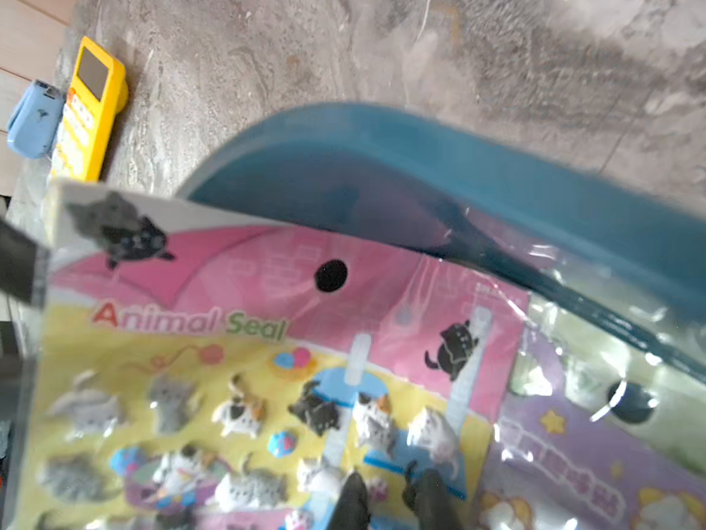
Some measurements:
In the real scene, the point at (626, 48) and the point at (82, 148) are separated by 33.0 cm, point to point.
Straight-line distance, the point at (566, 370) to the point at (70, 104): 38.3 cm.
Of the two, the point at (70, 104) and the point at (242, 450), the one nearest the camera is the point at (242, 450).
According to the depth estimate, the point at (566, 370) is 8.0 cm from the camera.
